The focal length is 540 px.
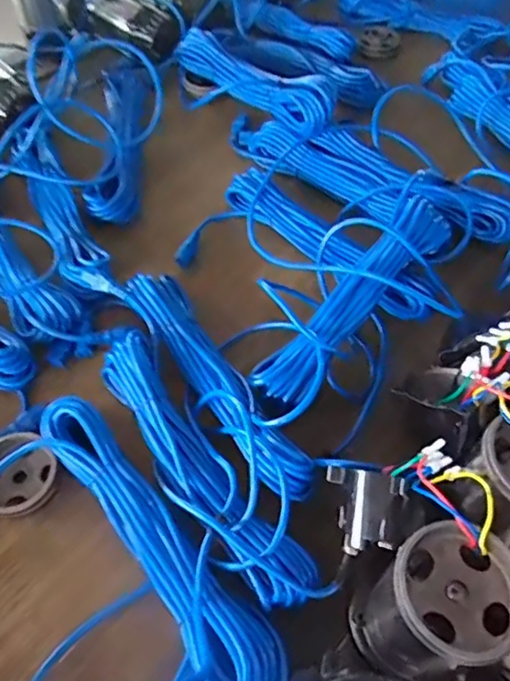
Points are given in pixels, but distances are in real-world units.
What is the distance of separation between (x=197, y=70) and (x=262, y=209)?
36.8 centimetres

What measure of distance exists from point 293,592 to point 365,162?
62.5 cm

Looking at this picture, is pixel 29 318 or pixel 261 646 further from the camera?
pixel 29 318

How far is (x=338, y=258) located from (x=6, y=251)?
0.457 m

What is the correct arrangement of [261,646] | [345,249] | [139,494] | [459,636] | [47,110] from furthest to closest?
[47,110]
[345,249]
[139,494]
[261,646]
[459,636]

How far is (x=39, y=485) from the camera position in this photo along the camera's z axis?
1.954 ft

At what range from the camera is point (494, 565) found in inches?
15.73

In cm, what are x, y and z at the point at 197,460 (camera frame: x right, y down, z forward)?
(-6.2, 12.8, 58.0)

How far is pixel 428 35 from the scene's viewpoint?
111.4 cm

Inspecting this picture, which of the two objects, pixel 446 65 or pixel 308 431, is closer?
pixel 308 431

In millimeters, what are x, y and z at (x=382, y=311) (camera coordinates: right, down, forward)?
(173, -39, 737)

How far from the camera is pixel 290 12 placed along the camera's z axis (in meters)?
1.123

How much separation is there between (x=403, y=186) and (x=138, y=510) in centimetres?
57.0

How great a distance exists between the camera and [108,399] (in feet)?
2.295

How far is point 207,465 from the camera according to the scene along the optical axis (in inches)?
22.74

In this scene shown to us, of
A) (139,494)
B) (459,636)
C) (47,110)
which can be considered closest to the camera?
(459,636)

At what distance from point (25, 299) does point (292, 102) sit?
50.8 cm

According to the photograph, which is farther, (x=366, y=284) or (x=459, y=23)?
(x=459, y=23)

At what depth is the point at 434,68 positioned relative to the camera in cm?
101.4

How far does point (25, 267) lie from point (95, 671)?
49.3 centimetres

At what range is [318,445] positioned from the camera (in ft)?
2.855

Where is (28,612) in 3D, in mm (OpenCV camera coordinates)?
(-227, 273, 545)

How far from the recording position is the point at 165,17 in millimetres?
1026
